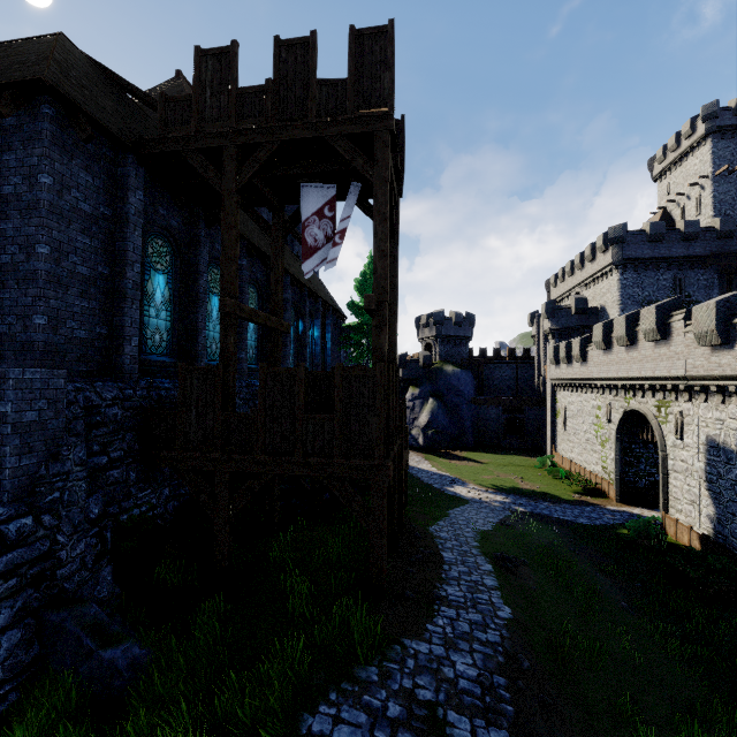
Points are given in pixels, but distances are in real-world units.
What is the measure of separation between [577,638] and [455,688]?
5.34 m

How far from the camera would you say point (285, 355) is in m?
20.3

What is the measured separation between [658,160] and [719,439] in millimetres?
50420

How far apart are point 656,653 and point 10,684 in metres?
14.8

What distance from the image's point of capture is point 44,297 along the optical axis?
7.79 m

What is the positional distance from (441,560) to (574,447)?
26413 mm

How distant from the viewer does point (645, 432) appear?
75.1ft

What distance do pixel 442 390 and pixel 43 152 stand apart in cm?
4305

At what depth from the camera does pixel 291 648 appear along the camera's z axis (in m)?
6.34

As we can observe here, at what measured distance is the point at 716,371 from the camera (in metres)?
15.9

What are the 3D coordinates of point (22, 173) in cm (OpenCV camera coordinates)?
(-740, -417, 788)

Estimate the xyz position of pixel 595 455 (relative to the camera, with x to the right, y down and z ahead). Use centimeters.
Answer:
(1748, 668, 2833)

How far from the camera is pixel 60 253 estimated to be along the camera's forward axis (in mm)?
8125

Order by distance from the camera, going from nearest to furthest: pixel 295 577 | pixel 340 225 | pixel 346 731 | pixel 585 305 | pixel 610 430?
pixel 346 731 < pixel 295 577 < pixel 340 225 < pixel 610 430 < pixel 585 305

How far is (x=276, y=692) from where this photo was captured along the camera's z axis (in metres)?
5.31

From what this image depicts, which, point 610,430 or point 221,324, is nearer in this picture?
point 221,324

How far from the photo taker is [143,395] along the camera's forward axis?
32.0 feet

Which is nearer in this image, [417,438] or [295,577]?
[295,577]

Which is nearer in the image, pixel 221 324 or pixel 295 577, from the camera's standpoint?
pixel 295 577

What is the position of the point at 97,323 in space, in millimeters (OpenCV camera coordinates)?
(-6652, -1116, 9039)

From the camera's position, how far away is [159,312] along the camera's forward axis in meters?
11.2

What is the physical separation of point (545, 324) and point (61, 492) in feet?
159

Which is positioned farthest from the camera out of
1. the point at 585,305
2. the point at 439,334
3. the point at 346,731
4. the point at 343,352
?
the point at 343,352
